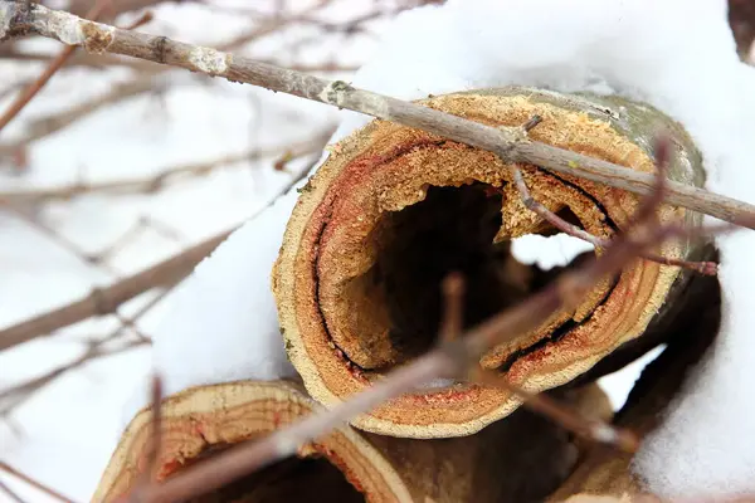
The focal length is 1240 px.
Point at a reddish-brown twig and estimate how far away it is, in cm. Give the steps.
Position in the image: (585, 234)
Edges: (510, 169), (714, 274)
Span in pixels = √((714 − 510)² + (274 − 169)²) = 229 px
True span ≈ 7.0 cm
Depth = focal length × true span ÷ span in pixels = 1240 × 7.0 ÷ 229 = 37.9 cm
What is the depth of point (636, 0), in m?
0.491
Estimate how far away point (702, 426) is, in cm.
44.9
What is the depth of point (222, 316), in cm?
50.0
